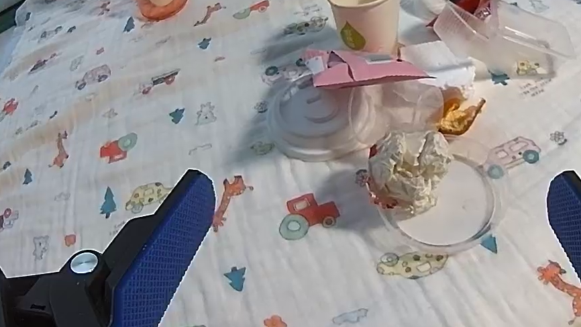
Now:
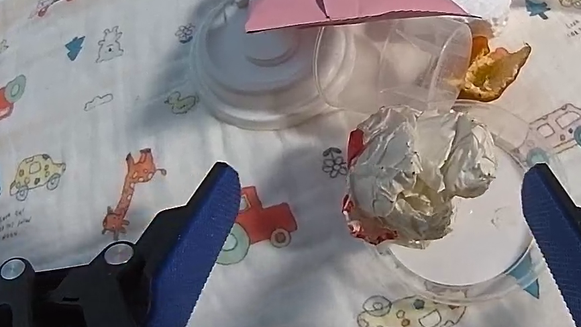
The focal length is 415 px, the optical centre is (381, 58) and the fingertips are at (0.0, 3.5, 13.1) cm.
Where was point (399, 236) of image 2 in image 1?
[398, 202]
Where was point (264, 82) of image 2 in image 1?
[318, 130]
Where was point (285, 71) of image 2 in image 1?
[331, 124]
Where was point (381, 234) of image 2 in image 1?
[388, 202]
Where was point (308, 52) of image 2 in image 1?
[345, 111]
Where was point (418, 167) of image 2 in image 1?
[403, 151]
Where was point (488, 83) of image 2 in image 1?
[456, 123]
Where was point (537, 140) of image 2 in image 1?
[495, 160]
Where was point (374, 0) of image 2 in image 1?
[380, 73]
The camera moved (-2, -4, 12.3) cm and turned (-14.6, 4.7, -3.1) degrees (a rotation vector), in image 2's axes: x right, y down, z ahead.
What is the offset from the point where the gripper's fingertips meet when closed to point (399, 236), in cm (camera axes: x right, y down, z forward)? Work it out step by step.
Match in image 1: (398, 202)
Lens distortion: significant, but it mostly cancels in the depth
Corrected for the turn = (398, 202) rotated by (14.6, -4.7, 3.1) degrees = (359, 91)
Shift in y = 91 - 236 = -145 px
Pixels from centre = 91 - 58 = 33 px
Depth = (focal length * move down - pixels from centre * move ahead) / shift = (415 * (-4) - 33 * 12.3) / (-145) = (-1660 - 405.9) / (-145) = -2065.9 / (-145) = 14.2 cm
Right of the camera ≈ 0.7 cm
Down from the camera ≈ 6.6 cm
Offset = (right, down, depth) - fingertips = (0.7, 6.6, 14.2) - (0.0, 3.5, 13.1) = (0.7, 3.1, 1.1) cm
Between the fingers? no
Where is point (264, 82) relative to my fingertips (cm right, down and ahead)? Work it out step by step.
Match in image 1: (318, 130)
Lens distortion: small
Corrected for the turn = (318, 130) rotated by (14.6, -4.7, 3.1) degrees = (282, 19)
Shift in y = 19 - 82 = -63 px
Pixels from centre = 19 - 58 = -39 px
Depth = (focal length * move down - pixels from centre * move ahead) / shift = (415 * (-4) - (-39) * 12.3) / (-63) = (-1660 - (-479.7)) / (-63) = -1180.3 / (-63) = 18.7 cm
Right of the camera ≈ -5.4 cm
Down from the camera ≈ 1.2 cm
Offset = (right, down, depth) - fingertips = (-5.4, 1.2, 18.7) - (0.0, 3.5, 13.1) = (-5.4, -2.3, 5.6) cm
Between the fingers? no
